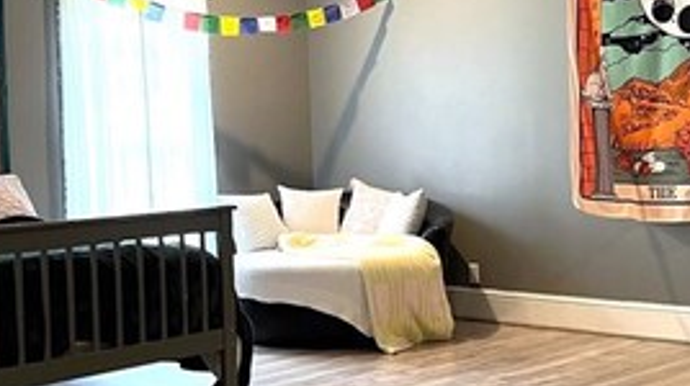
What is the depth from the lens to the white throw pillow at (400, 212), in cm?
676.6
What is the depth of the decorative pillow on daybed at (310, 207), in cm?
712.5
